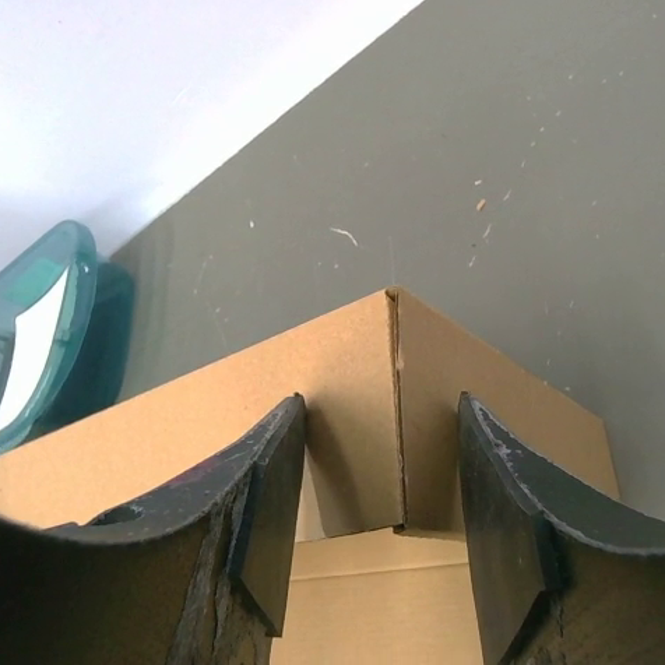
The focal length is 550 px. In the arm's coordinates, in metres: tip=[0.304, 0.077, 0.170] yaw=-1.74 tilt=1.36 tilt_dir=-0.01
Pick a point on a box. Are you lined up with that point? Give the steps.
Box: at (380, 368)
Going straight down, the gripper lands at: (384, 408)
Offset right in the picture ≈ 0.011 m
Offset up in the picture ≈ 0.004 m
Picture right, in the arm's axes = (cos(yaw), sin(yaw)) = (cos(-1.74), sin(-1.74)) = (-0.168, -0.986)
Picture up, in the arm's axes = (-sin(yaw), cos(yaw)) = (0.986, -0.168)
Move = offset right * picture right + offset up * picture up = 0.011 * (-0.168, -0.986) + 0.004 * (0.986, -0.168) = (0.002, -0.012) m
Target = tip + move = (0.304, 0.077) + (0.002, -0.012) = (0.306, 0.065) m
Distance to move = sqrt(0.002^2 + (-0.012)^2) = 0.012 m
Lined up (within 0.02 m)? 0.012 < 0.02, so yes
